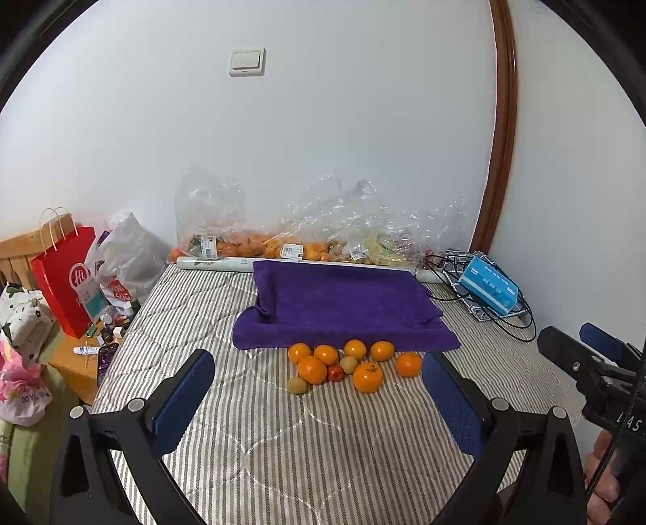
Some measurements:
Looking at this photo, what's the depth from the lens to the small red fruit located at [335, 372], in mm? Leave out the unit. 329
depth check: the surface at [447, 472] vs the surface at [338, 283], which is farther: surface at [338, 283]
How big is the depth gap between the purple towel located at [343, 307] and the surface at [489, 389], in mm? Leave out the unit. 162
